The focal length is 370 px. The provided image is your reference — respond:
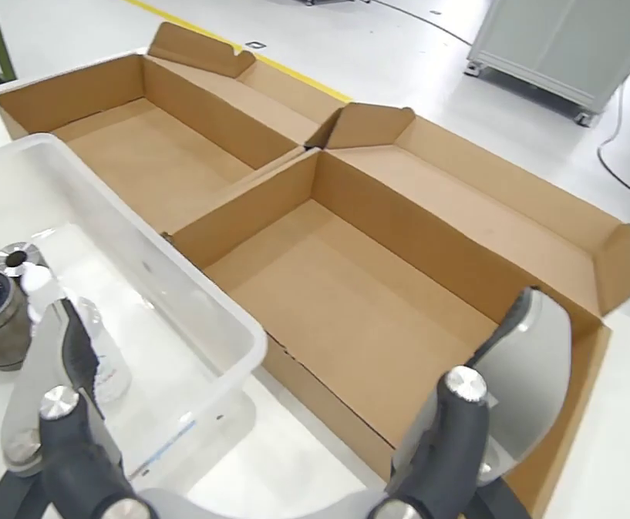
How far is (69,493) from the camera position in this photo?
6.0 cm

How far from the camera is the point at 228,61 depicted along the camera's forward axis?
0.647 m

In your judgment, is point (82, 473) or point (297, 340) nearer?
point (82, 473)

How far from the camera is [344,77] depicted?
7.235ft

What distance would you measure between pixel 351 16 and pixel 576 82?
5.908ft

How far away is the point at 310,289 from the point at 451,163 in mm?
319

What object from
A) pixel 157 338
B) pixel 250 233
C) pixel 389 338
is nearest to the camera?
pixel 157 338

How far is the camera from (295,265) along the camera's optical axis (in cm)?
38.9

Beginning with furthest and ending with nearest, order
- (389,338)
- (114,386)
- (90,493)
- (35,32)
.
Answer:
(35,32)
(389,338)
(114,386)
(90,493)

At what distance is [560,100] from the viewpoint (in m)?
2.539

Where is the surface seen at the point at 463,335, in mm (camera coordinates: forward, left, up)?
(369, -143, -75)

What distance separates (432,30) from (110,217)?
3.587 metres

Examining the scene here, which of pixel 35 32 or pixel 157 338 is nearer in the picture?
pixel 157 338

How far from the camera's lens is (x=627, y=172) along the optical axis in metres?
2.001

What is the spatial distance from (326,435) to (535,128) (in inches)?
94.97

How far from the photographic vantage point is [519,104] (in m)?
2.364

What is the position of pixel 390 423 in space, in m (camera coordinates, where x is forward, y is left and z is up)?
(0.298, -0.060, -0.133)

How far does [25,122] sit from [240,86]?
12.82 inches

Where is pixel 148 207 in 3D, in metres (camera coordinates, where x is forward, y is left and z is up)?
(0.407, 0.192, 0.060)

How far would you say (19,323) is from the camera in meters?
0.249

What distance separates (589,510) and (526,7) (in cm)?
264.9

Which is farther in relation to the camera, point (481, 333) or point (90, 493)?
point (481, 333)

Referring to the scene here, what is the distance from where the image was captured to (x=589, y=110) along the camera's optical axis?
2.244 meters
